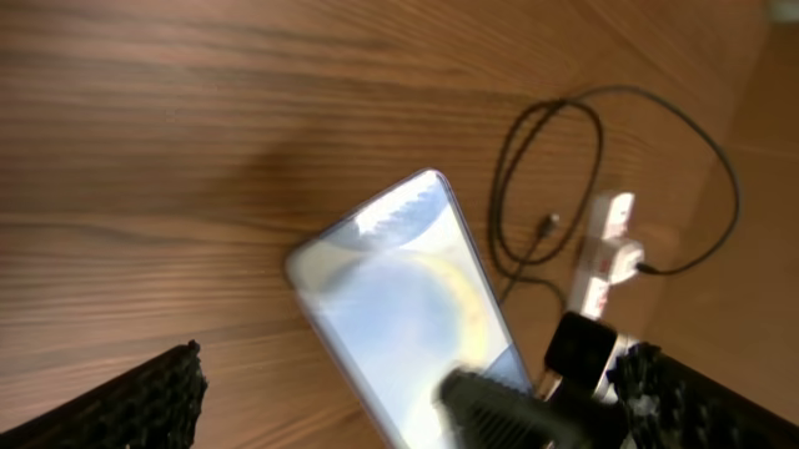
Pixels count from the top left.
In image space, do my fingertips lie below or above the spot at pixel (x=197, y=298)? below
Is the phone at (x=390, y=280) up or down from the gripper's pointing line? down
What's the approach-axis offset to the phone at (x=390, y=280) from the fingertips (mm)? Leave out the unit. 73
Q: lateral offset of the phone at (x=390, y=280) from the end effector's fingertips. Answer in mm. 4 left
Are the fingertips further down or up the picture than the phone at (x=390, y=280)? down
